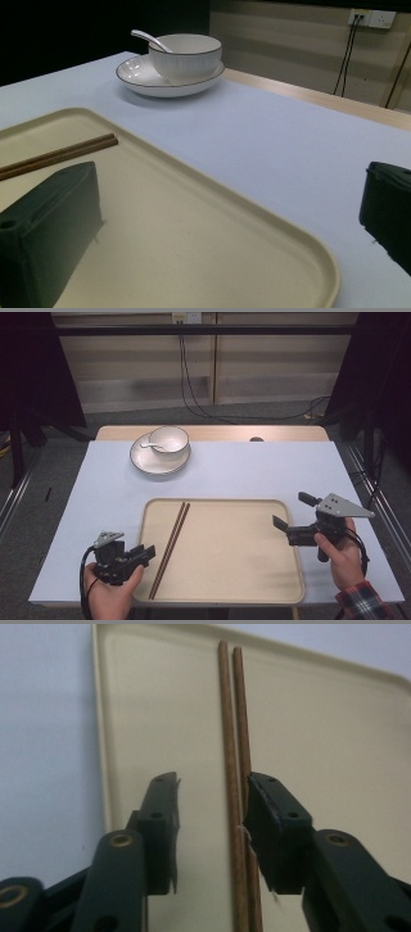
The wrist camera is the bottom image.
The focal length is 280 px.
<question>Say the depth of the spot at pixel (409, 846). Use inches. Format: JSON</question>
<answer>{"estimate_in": 8.8}</answer>
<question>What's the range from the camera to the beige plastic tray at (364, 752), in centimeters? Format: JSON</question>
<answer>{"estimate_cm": 25.9}</answer>
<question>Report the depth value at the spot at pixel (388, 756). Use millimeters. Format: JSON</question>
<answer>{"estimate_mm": 275}</answer>
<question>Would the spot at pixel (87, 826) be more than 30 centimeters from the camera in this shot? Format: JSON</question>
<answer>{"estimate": false}</answer>
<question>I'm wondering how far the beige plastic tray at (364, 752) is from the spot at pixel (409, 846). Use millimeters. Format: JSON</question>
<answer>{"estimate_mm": 84}</answer>
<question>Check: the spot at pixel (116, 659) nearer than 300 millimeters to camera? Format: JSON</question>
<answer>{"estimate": true}</answer>
